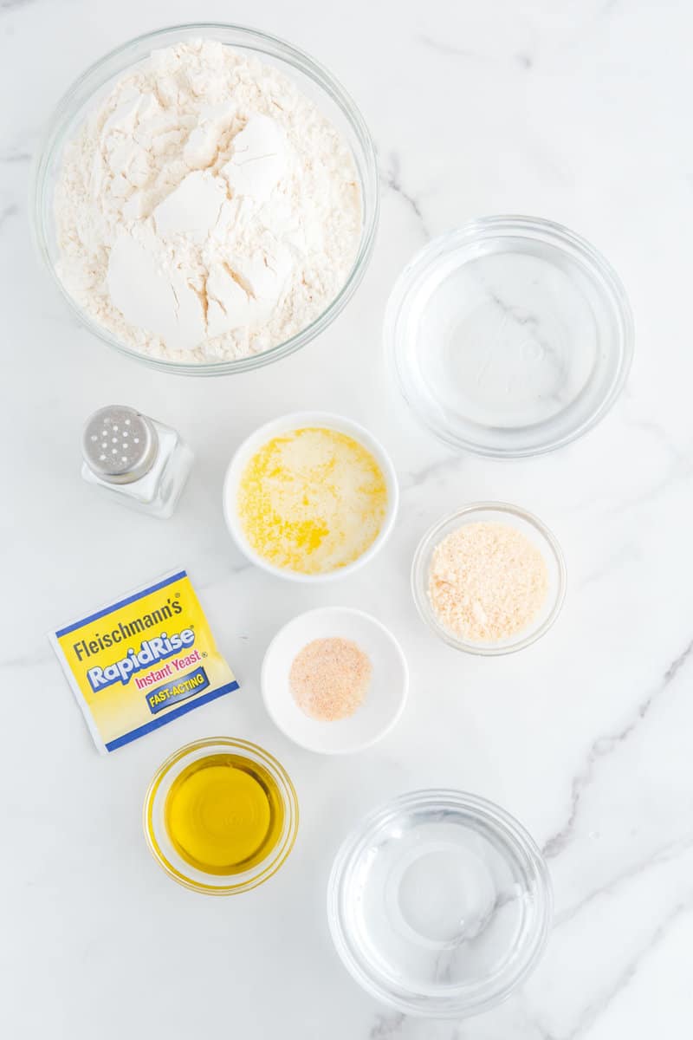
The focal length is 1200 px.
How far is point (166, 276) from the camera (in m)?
0.590
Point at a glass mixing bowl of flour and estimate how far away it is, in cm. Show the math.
Position in the image: (199, 194)
Edge pixels: (187, 373), (224, 26)
Span in the image = √((224 - 187)² + (373 - 26)²) = 349 px
True span ≈ 17.8 cm
Distance = focal length × true span / span in the image = 1200 × 17.8 / 349 = 61.2 cm
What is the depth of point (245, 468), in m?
0.676
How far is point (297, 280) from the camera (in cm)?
61.7
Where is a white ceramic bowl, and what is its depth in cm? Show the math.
Position in the image: (286, 428)
Edge pixels: (223, 499), (394, 472)
Span in the image = √((394 - 223)² + (499 - 472)²) = 173 px
True span ≈ 9.6 cm
Distance = focal length × true span / span in the image = 1200 × 9.6 / 173 = 66.6 cm
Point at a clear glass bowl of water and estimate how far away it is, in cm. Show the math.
Position in the image: (509, 334)
Edge pixels: (385, 328), (631, 343)
Span in the image = √((631 - 385)² + (343 - 328)²) = 246 px
True span ≈ 14.2 cm
Distance = focal length × true span / span in the image = 1200 × 14.2 / 246 = 69.3 cm
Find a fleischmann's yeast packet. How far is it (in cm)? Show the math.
Position in the image: (141, 660)
Edge pixels: (79, 704), (206, 619)
Span in the image = √((206 - 79)² + (704 - 619)²) = 153 px
True span ≈ 8.7 cm
Distance = focal length × true span / span in the image = 1200 × 8.7 / 153 = 68.2 cm
